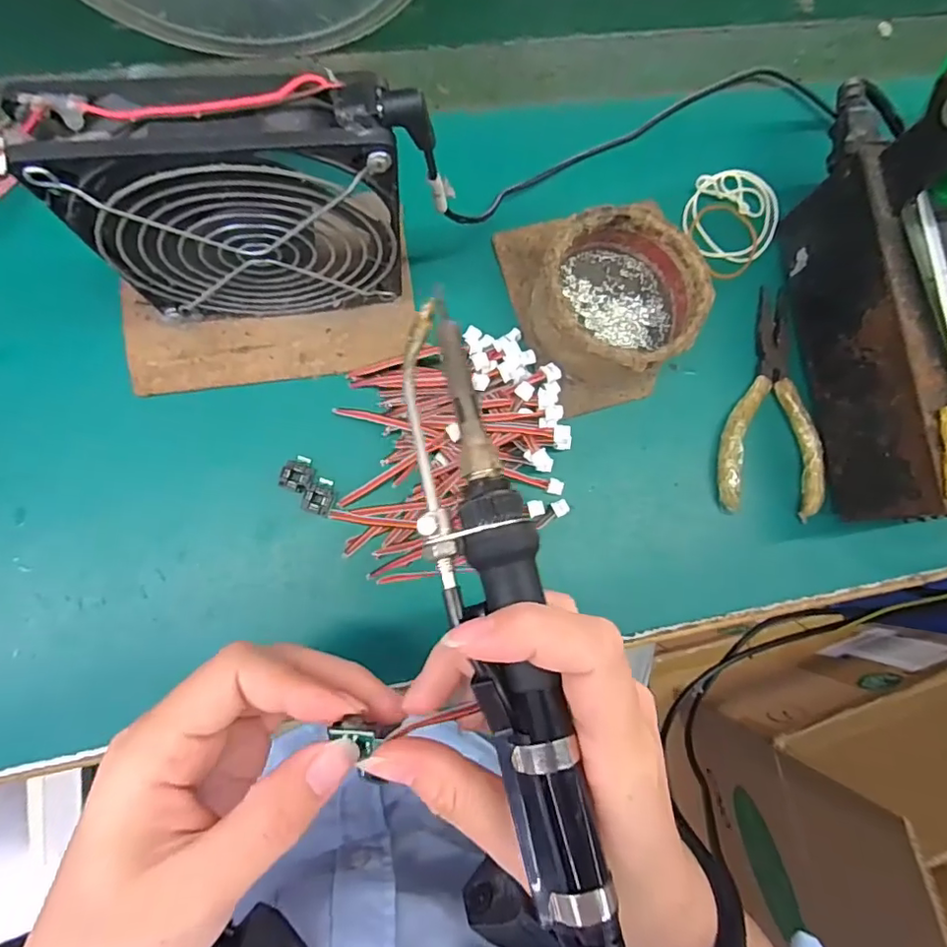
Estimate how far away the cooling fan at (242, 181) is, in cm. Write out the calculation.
Opposite edges: (3, 155), (434, 144)
Actual size parallel to the image plane ≈ 17.9 cm
Size in the image = √((434 − 3)² + (155 − 144)²) = 431 px
Focal length ≈ 570 px
Depth = focal length × actual size / size in the image = 570 × 17.9 / 431 = 23.7 cm
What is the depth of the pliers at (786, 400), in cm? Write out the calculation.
Opposite edges: (763, 289), (806, 521)
Actual size parallel to the image plane ≈ 13.3 cm
Size in the image = √((806 − 763)² + (521 − 289)²) = 236 px
Depth = focal length × actual size / size in the image = 570 × 13.3 / 236 = 32.1 cm
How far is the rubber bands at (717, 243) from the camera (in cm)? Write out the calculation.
Opposite edges: (730, 169), (730, 278)
Actual size parallel to the image plane ≈ 6.5 cm
Size in the image = 278 − 169 = 109 px
Depth = focal length × actual size / size in the image = 570 × 6.5 / 109 = 34.0 cm
